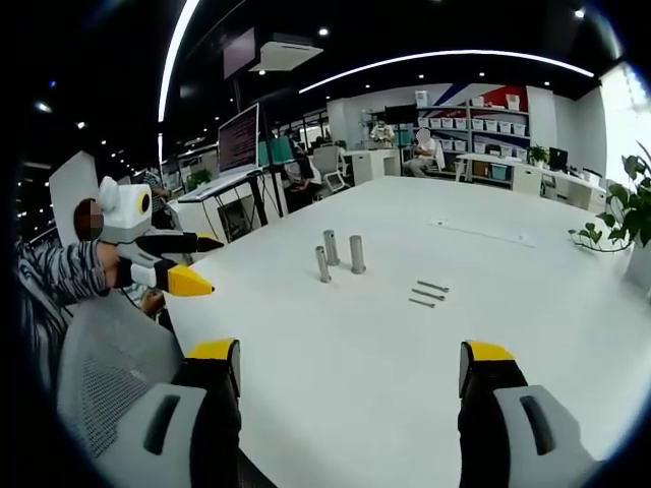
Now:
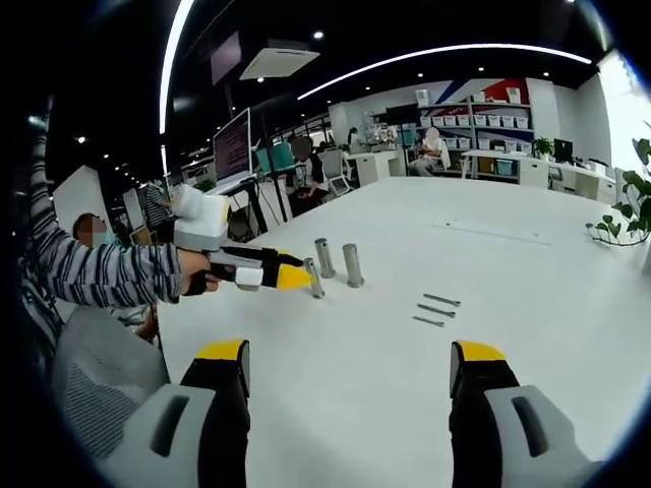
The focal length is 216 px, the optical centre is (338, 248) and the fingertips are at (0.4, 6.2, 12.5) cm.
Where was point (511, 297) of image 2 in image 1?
[494, 288]
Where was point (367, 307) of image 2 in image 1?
[369, 292]
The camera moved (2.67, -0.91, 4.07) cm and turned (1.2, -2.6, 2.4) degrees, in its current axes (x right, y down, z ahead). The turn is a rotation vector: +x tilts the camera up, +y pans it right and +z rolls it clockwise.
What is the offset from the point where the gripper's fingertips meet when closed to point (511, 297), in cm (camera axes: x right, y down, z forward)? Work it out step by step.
Match in image 1: (494, 288)
Lens distortion: too large to triangulate
Depth by eye ~ 21.7 cm
Right of the camera ~ 23.3 cm
Down from the camera ~ 6.5 cm
From the fingertips = (right, down, depth) - fingertips = (23.3, 6.5, 21.7) - (0.4, 6.2, 12.5) = (22.9, 0.3, 9.2) cm
Between the fingers? no
